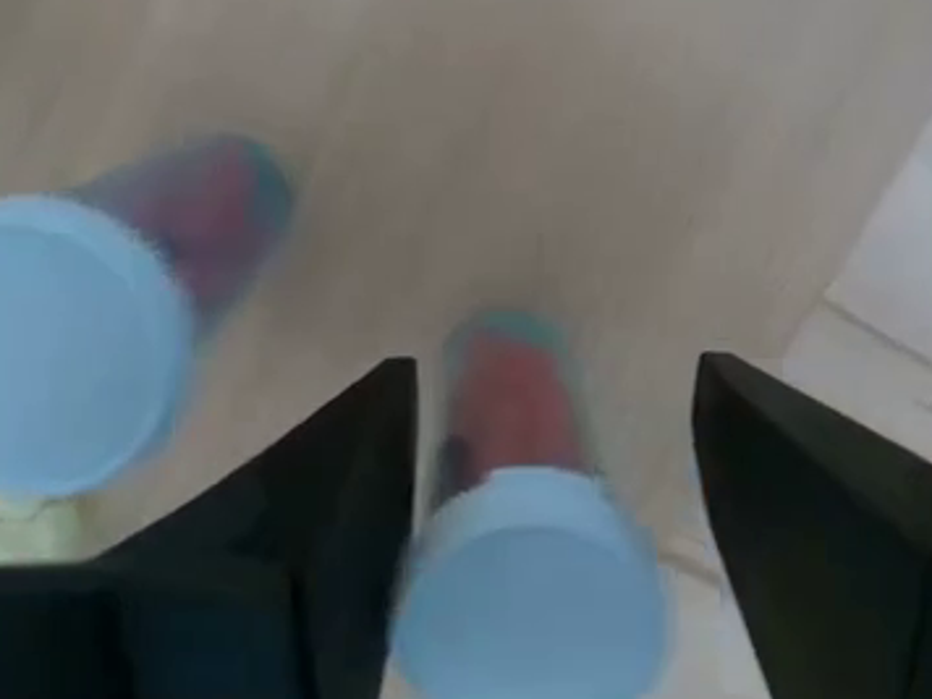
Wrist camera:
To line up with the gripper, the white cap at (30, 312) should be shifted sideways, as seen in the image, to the right.
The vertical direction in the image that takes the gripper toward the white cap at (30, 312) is up.
